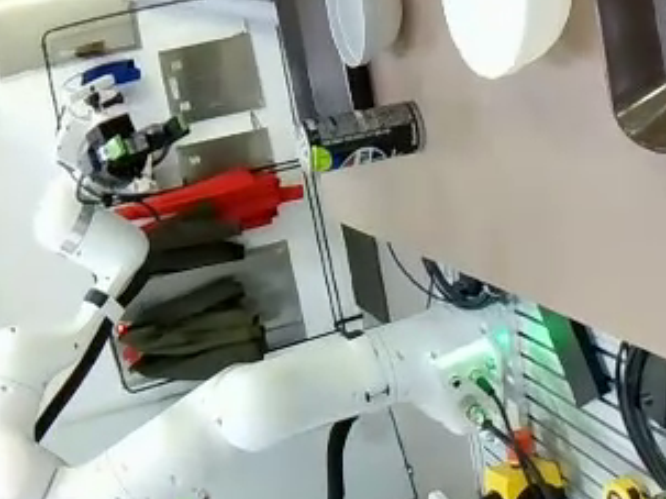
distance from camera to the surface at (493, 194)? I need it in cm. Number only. 62.9
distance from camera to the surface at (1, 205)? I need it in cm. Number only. 401.3
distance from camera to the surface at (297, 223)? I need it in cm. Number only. 445.6
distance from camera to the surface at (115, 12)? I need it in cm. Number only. 403.6
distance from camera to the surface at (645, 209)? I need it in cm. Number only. 42.9
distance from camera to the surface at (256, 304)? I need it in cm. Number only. 447.2
